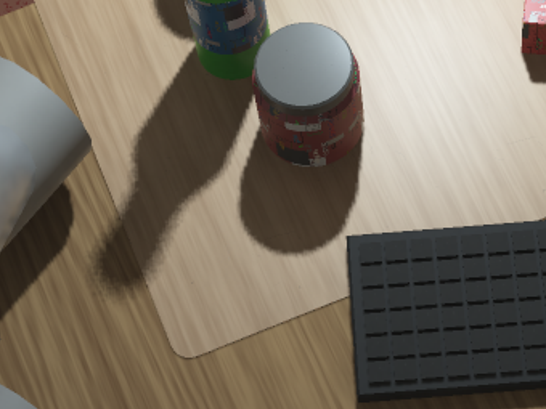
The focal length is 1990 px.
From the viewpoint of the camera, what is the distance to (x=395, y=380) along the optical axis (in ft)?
4.722

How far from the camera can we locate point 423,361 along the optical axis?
1443 mm

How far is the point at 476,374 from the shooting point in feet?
4.709

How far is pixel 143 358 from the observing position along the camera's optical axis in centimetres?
148.3

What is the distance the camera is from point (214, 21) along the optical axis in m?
1.500

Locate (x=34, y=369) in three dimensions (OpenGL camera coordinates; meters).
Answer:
(-0.177, -0.123, -1.487)

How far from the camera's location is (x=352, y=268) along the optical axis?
58.39 inches

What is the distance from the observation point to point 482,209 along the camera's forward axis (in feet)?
4.955

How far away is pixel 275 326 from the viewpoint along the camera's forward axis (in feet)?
4.871

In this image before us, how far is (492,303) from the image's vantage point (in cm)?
146.1
